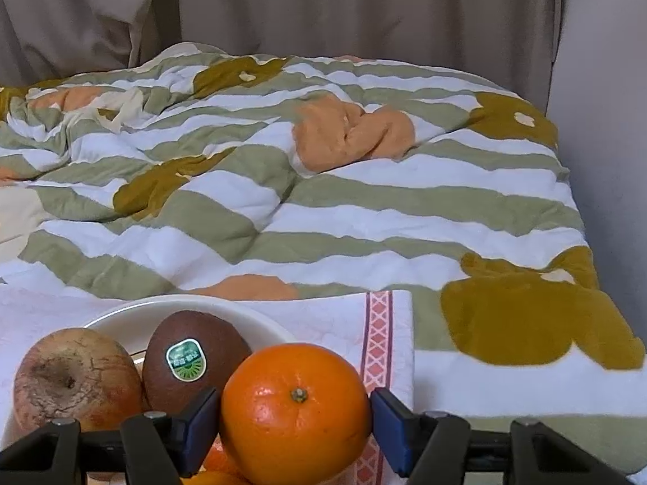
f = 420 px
Q: Before I do anything, I need to know how wide the large orange located at (295, 417) is. Measure in centimetres.
A: about 4.8cm
